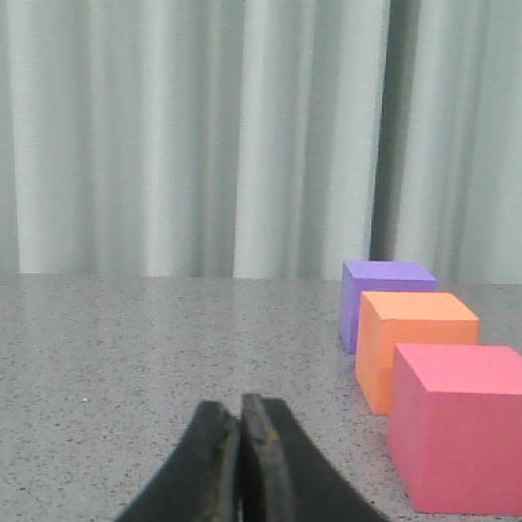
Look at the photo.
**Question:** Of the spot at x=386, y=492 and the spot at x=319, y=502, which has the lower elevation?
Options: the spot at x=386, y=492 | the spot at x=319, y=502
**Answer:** the spot at x=386, y=492

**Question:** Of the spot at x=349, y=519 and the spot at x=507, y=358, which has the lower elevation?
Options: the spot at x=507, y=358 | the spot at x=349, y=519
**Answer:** the spot at x=507, y=358

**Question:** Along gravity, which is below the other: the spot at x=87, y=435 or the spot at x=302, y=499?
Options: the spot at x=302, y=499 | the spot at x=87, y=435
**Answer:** the spot at x=87, y=435

